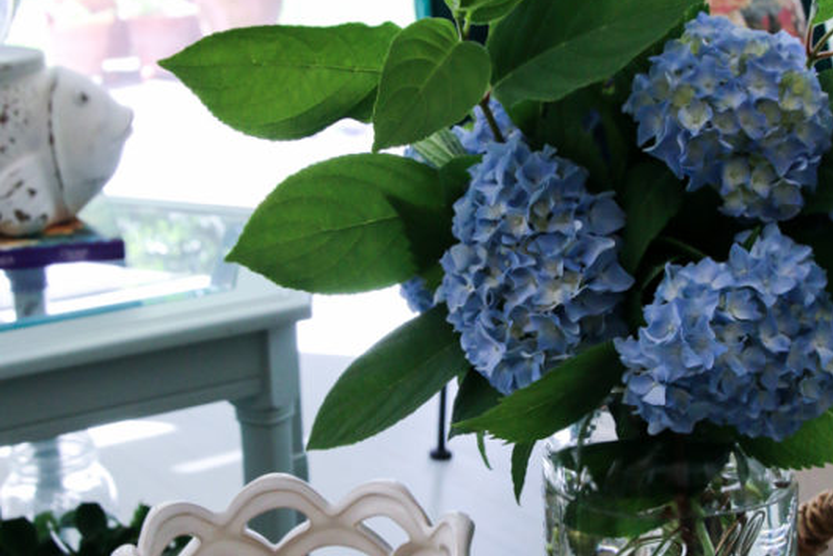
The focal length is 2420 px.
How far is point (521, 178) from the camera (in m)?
1.003
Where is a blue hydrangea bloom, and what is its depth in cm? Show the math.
Pixel: (531, 263)
Edges: (521, 385), (546, 146)
Size in the image = sqrt((546 - 521)^2 + (385 - 146)^2) = 240 px
Actual size ≈ 10.0 cm
Depth = focal length * actual size / size in the image = 2420 * 10.0 / 240 = 100.8 cm
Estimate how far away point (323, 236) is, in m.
1.053
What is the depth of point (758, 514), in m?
1.137
